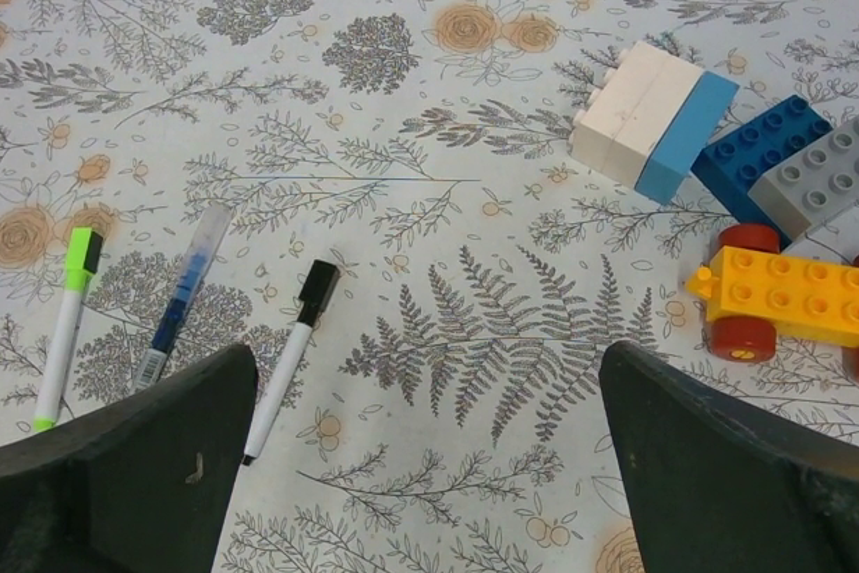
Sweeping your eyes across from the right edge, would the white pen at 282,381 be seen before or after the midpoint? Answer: after
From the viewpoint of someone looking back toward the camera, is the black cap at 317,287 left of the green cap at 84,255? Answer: yes
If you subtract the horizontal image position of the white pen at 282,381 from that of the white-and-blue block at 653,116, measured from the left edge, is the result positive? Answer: yes
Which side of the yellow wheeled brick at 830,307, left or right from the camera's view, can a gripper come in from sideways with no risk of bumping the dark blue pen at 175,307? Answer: right
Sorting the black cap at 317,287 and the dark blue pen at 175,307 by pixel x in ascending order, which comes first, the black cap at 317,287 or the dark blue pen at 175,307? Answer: the dark blue pen
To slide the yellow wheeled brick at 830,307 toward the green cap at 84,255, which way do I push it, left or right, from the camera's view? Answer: left
